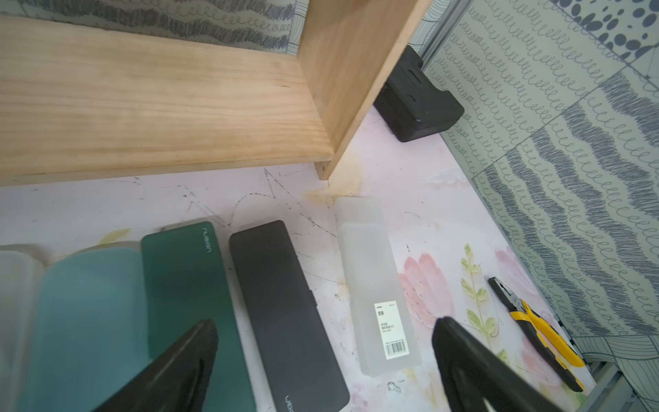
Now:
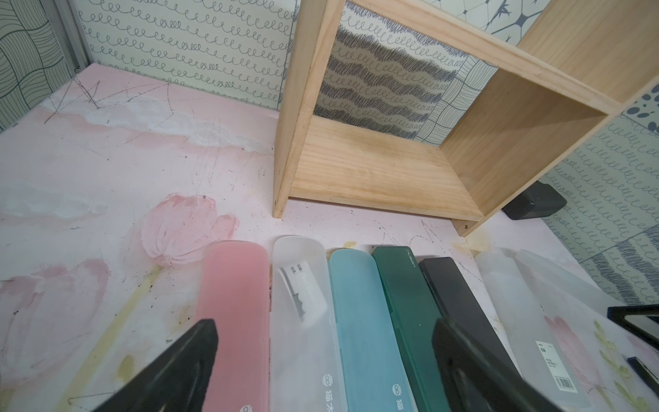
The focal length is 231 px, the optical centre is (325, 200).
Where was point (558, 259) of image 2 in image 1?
[446, 181]
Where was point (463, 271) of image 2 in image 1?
[310, 229]
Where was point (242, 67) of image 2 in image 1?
out of view
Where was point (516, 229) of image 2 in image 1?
[403, 154]
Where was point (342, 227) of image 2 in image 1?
[108, 209]
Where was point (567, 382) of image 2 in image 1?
[399, 346]
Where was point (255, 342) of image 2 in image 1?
out of view
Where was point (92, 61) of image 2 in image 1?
out of view
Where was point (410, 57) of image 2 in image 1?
out of view
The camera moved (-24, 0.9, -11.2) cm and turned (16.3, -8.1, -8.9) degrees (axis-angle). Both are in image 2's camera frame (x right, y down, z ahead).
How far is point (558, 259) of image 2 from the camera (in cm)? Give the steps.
Match in image 1: (446, 181)
Lens distortion: small
With the camera's turn undone = (446, 181) rotated by (-16.3, 8.1, 8.9) degrees = (492, 273)
Shift in x = 492 − 558 = -66 px
Pixels from centre = 492 − 325 = 167 px
Depth = (focal length × move right − pixels from centre × move ahead) / shift = (231 × (-24) − 167 × (-11.2)) / (-66) = (-5544 − (-1870.4)) / (-66) = -3673.6 / (-66) = 55.7 cm
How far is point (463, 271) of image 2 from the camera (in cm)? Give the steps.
Match in image 1: (310, 229)
Lens distortion: small
With the camera's turn undone = (310, 229) rotated by (-16.3, 8.1, 8.9) degrees = (333, 300)
Shift in x = 333 − 463 = -130 px
Pixels from centre = 333 − 325 = 8 px
Depth = (focal length × move right − pixels from centre × move ahead) / shift = (231 × (-24) − 8 × (-11.2)) / (-130) = (-5544 − (-89.6)) / (-130) = -5454.4 / (-130) = 42.0 cm
